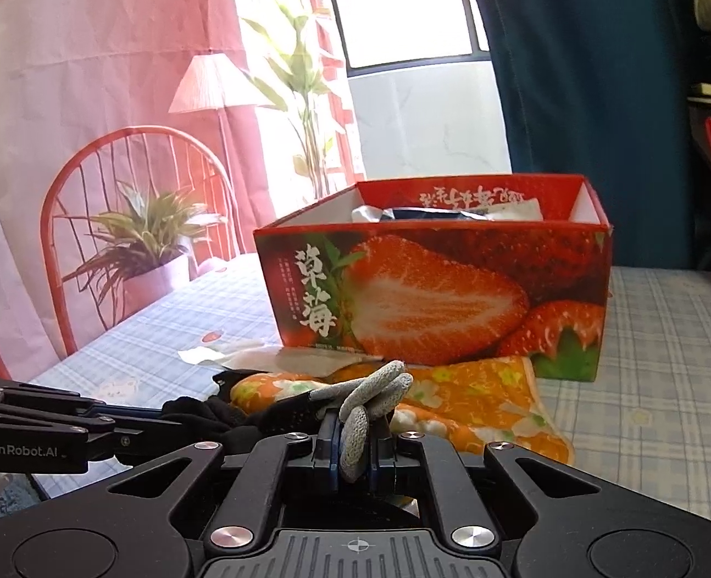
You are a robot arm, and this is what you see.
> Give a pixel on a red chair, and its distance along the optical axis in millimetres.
(48, 227), 488 millimetres
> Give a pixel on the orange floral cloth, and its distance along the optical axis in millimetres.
(477, 403), 262 millimetres
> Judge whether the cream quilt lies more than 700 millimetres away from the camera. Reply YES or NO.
no cream quilt in this image
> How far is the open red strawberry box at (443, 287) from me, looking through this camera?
approx. 312 millimetres
